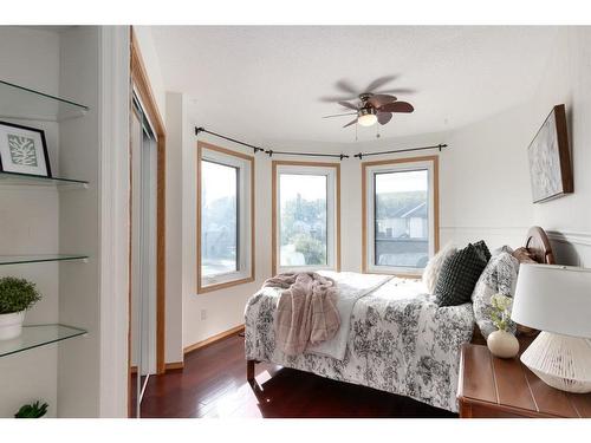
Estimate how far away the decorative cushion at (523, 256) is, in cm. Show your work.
Edge pixels: (512, 251), (537, 262)
Real span ≈ 17.0 cm
Apparent span = √((537 - 512)² + (262 - 251)²) = 27 px
Focal length ≈ 310 px
Distance = focal length · real span / apparent span = 310 · 17.0 / 27 = 195.2 cm
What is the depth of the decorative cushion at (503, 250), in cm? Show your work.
Edge pixels: (491, 252), (512, 249)
Real span ≈ 14.9 cm
Apparent span = √((512 - 491)² + (252 - 249)²) = 21 px
Distance = focal length · real span / apparent span = 310 · 14.9 / 21 = 220.0 cm
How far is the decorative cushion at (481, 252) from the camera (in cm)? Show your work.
Edge pixels: (477, 241), (488, 262)
Real span ≈ 17.2 cm
Apparent span = √((488 - 477)² + (262 - 241)²) = 24 px
Distance = focal length · real span / apparent span = 310 · 17.2 / 24 = 222.2 cm
